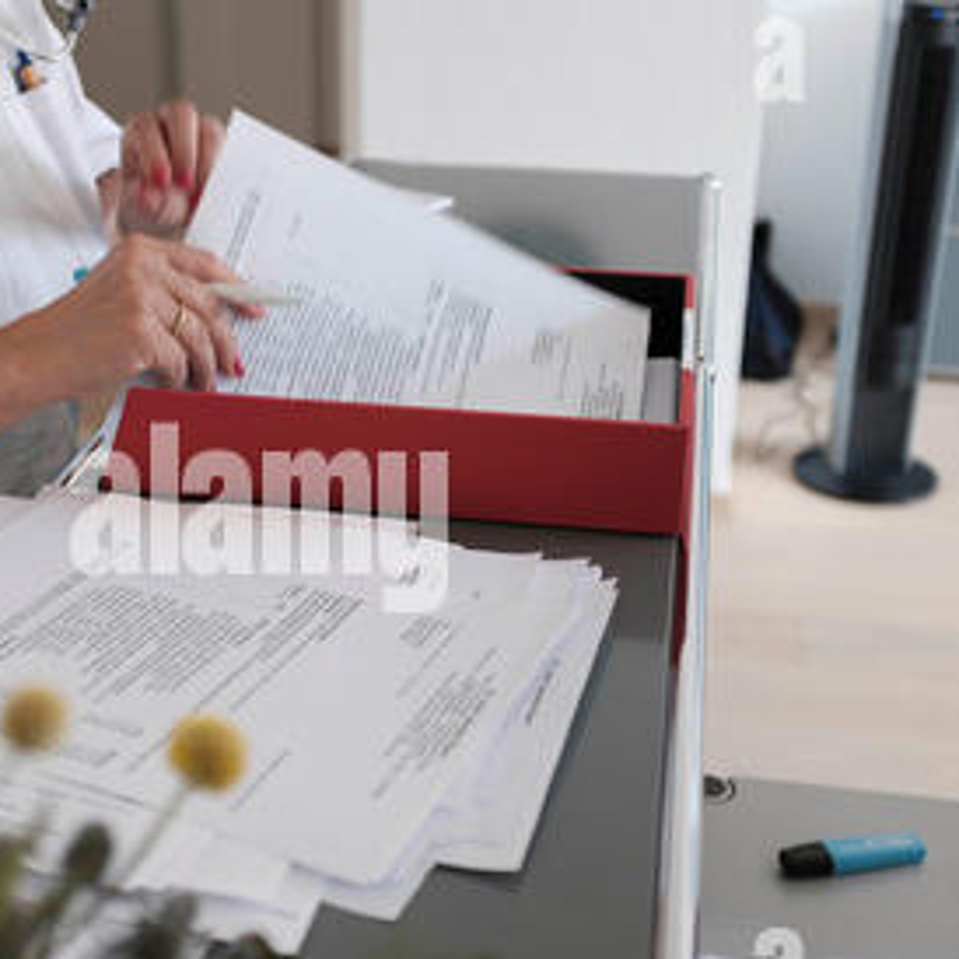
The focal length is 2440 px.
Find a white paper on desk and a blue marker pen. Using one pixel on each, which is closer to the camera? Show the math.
White paper on desk: at (197, 666), depth ≈ 101.3 cm
Blue marker pen: at (852, 855), depth ≈ 136.1 cm
Depths: 101.3 < 136.1
Closer to the camera: white paper on desk
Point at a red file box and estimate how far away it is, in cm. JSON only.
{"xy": [474, 442], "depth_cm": 113.6}
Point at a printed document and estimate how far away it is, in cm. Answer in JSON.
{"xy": [404, 295], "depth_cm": 123.6}
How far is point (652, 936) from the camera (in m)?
0.893
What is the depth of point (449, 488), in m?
1.157
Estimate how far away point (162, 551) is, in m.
1.115
